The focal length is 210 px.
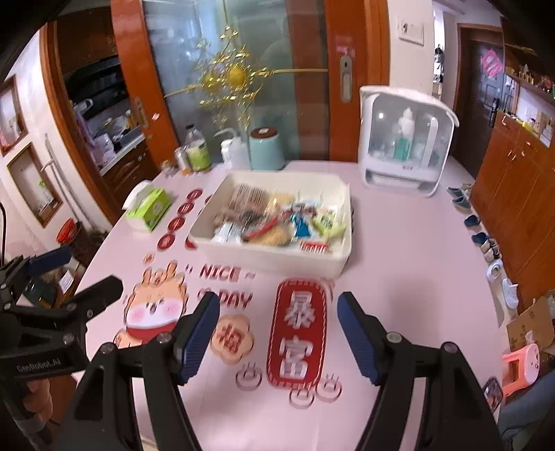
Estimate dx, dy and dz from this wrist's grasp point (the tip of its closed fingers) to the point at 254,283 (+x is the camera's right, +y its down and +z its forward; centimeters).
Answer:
(-4.8, 5.3, 28.6)

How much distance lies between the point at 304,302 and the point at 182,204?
0.49 meters

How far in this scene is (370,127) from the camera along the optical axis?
0.44 m

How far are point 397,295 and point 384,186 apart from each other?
1.111ft

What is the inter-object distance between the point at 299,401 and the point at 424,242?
0.44m

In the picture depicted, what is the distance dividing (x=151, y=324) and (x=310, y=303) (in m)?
0.33

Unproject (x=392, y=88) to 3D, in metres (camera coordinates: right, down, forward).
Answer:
(0.288, -0.380, 0.376)

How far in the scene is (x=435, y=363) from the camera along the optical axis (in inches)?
2.42

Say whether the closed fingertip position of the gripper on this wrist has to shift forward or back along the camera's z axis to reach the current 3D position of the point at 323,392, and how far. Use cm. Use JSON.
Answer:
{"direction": "forward", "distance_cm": 13.7}

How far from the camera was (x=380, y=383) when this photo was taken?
6.2 cm

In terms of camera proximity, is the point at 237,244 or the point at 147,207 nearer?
the point at 237,244

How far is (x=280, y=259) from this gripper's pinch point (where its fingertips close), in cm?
25.0

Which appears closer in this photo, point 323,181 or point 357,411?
point 357,411

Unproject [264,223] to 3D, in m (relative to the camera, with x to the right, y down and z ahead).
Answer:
(-0.028, -0.032, 0.451)

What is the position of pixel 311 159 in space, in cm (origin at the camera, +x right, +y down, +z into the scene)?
(12.8, -30.1, 76.1)

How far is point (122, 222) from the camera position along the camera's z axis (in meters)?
0.61

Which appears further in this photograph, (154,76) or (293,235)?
(154,76)

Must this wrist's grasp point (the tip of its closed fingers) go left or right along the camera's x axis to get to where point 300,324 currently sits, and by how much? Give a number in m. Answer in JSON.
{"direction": "right", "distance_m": 0.039}

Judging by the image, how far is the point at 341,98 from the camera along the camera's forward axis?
1.786ft

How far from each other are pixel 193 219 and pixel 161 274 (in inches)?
7.39

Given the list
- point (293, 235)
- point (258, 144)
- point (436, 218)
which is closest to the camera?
point (293, 235)

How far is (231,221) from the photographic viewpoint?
46.3 centimetres

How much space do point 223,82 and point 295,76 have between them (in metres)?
0.24

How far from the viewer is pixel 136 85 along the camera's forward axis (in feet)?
1.76

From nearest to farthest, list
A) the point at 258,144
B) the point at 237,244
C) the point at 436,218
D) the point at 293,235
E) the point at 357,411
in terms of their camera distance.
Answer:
the point at 357,411, the point at 237,244, the point at 293,235, the point at 436,218, the point at 258,144

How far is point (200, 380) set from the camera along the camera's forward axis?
29.1cm

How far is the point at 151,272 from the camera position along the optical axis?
0.46 meters
